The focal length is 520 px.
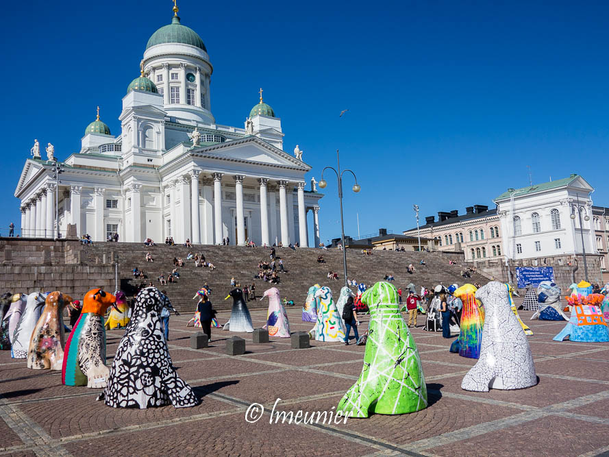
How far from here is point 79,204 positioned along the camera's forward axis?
56946 mm

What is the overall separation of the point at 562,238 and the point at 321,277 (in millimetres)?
44870

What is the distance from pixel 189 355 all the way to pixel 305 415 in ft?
23.7

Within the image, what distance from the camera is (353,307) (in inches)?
577

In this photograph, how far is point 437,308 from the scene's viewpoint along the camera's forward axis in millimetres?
18460

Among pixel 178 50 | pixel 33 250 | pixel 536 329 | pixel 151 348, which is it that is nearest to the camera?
pixel 151 348

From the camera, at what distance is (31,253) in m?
37.1

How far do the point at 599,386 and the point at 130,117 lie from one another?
59.0 m

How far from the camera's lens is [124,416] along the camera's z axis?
718 centimetres

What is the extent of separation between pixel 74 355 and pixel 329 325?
822 centimetres

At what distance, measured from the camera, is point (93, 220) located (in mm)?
58332

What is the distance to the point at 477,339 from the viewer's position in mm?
11834

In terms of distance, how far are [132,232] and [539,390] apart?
177ft

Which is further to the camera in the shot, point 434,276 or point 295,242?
point 295,242

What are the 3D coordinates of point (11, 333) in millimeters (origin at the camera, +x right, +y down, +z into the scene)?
(-8669, 3098, 15396)

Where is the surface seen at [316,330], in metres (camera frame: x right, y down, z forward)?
(0.38, 3.16, 16.26)

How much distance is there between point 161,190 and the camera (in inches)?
2371

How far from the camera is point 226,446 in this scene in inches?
229

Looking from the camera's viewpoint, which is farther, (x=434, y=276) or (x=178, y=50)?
(x=178, y=50)

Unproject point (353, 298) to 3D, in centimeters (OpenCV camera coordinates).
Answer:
(138, 196, 1473)

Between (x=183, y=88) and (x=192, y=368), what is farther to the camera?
(x=183, y=88)

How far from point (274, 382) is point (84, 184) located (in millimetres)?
54759

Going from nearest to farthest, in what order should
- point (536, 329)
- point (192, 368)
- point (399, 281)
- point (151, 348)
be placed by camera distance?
point (151, 348)
point (192, 368)
point (536, 329)
point (399, 281)
